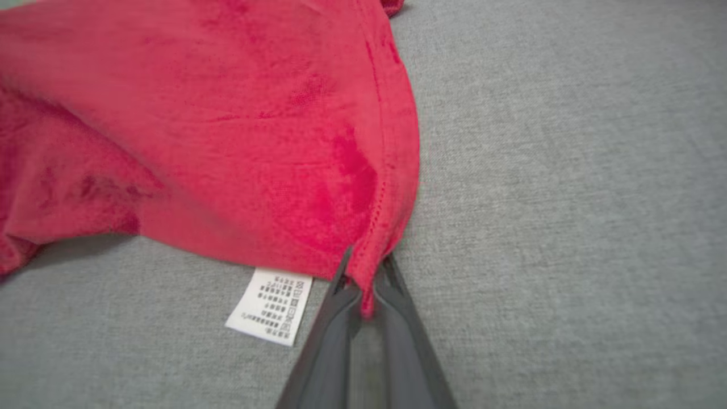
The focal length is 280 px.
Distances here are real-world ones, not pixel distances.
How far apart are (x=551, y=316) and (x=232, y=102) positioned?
15.6cm

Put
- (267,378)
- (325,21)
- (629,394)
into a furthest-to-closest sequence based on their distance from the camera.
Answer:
(325,21), (267,378), (629,394)

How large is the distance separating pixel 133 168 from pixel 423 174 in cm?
13.1

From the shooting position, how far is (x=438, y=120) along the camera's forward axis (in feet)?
0.41

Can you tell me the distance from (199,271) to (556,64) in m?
0.18

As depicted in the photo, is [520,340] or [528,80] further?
[528,80]

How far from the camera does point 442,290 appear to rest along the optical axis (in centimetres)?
8.6

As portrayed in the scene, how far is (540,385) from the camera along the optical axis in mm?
69

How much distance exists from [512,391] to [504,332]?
1.4cm

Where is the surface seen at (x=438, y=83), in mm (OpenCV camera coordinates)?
(37, -59, 137)

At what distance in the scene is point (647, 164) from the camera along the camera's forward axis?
9.2 cm

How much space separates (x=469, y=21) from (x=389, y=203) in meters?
0.14

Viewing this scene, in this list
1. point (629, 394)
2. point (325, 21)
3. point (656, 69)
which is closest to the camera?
point (629, 394)

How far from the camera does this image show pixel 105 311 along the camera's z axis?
0.12 metres

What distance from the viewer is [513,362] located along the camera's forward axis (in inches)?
2.88

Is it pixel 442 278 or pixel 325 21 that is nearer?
pixel 442 278

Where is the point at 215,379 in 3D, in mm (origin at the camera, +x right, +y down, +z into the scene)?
(-49, 58, 91)

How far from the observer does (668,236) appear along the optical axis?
0.258 feet

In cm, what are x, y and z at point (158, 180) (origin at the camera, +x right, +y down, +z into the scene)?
(-9.3, -1.0, 12.5)

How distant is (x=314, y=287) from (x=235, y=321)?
3.1 centimetres

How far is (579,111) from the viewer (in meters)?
0.11

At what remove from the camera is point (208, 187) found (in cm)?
11.7

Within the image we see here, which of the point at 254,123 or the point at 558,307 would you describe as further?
the point at 254,123
